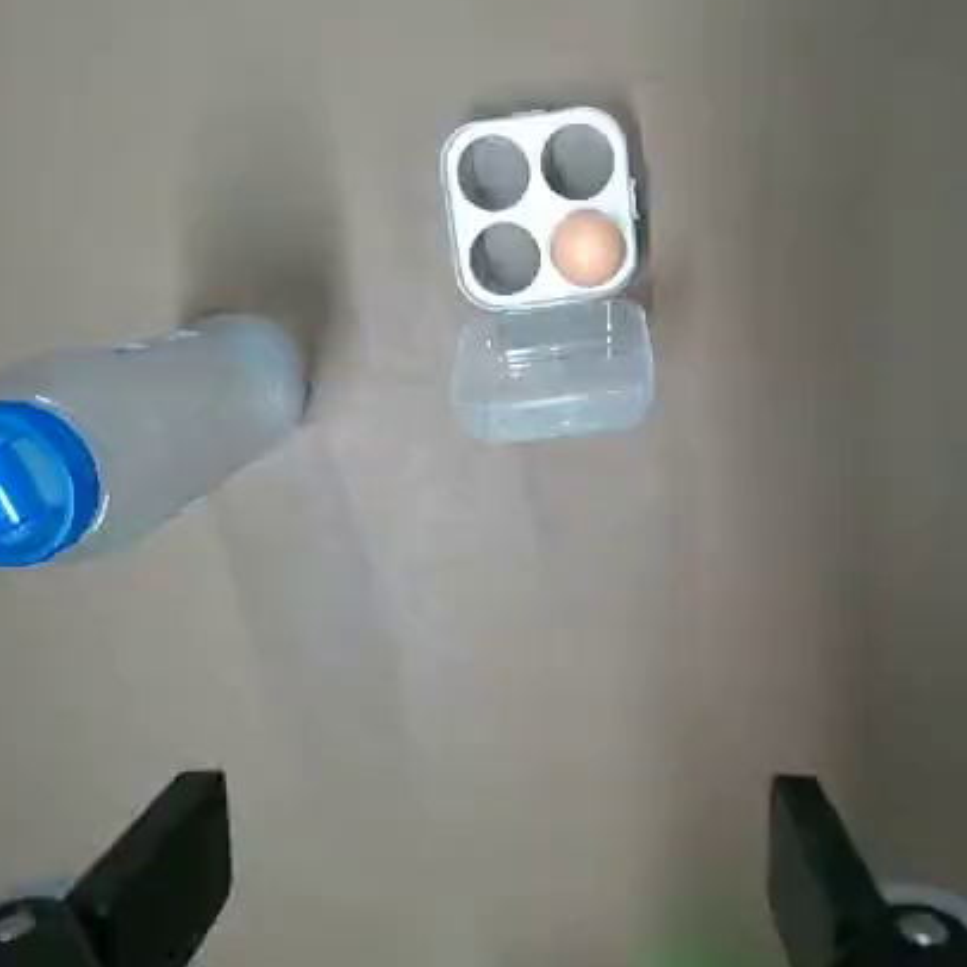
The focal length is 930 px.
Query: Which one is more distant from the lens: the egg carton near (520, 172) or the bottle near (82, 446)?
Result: the egg carton
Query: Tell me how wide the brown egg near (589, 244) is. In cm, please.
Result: 4 cm
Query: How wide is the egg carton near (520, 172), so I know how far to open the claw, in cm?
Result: 10 cm
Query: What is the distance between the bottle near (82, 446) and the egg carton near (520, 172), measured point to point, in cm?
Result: 28 cm
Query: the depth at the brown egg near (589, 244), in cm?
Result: 49 cm
